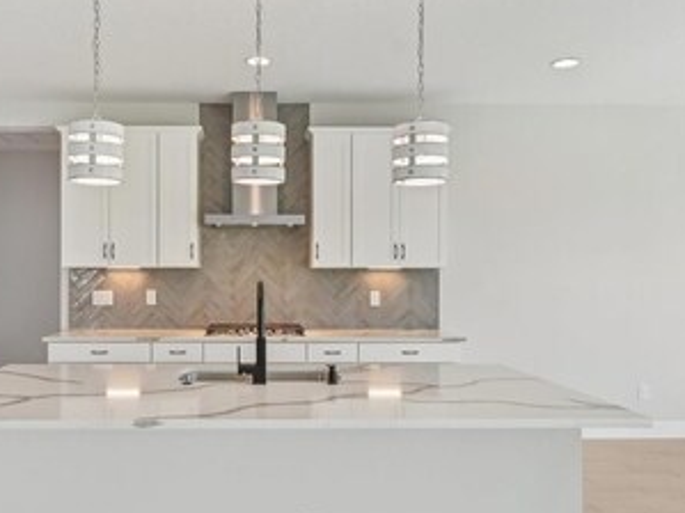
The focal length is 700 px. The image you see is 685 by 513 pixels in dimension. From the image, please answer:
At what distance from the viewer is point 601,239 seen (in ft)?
19.1

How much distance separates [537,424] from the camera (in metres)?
2.19

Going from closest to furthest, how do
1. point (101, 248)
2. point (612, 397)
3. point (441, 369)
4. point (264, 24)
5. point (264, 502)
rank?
point (264, 502), point (441, 369), point (264, 24), point (101, 248), point (612, 397)

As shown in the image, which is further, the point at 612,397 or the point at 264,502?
the point at 612,397

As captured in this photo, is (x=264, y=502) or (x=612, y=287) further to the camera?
(x=612, y=287)

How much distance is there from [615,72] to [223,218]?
109 inches

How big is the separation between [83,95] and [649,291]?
4668mm

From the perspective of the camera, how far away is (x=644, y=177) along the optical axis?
5.89m

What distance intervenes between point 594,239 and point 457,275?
1144mm

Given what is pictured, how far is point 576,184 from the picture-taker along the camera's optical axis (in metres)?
5.81

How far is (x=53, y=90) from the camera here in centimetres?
489

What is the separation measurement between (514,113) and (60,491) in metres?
4.55

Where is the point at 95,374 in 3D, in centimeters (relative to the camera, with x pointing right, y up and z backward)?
(-105, -50, -282)

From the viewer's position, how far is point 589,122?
5.83m

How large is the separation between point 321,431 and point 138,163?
10.3 feet

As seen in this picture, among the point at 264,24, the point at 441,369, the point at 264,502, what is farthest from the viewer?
the point at 264,24

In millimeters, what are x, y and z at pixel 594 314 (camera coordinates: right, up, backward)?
(1955, -470, -5806)

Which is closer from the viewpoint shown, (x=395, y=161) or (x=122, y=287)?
(x=395, y=161)

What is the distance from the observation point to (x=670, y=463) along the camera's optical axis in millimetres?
5057

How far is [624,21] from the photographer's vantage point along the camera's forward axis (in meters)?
3.92

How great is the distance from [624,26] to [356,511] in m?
2.98

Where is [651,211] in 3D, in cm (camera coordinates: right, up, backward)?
(241, 35, -589)

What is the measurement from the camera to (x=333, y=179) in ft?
16.9
